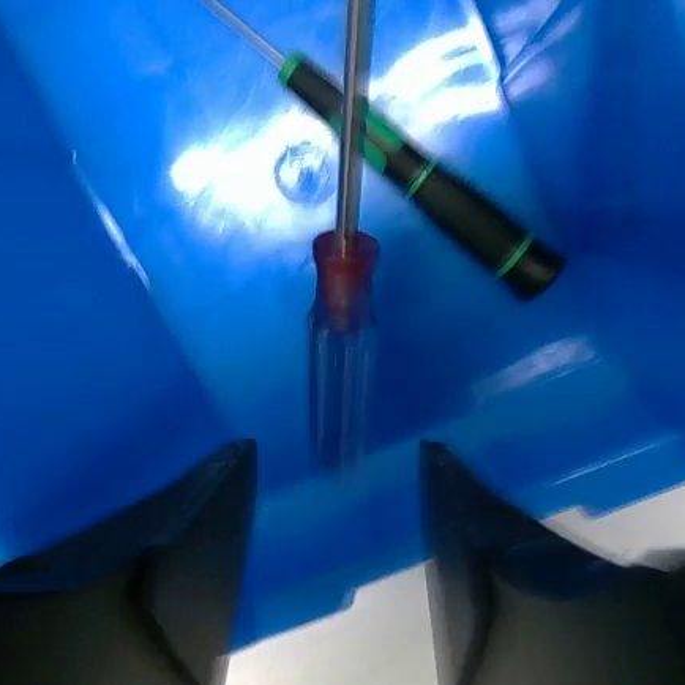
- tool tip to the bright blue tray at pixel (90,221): 4.1in
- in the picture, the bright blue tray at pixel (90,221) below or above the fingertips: above
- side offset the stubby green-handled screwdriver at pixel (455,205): right 1.3in
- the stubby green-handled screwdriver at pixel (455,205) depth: 7.0in
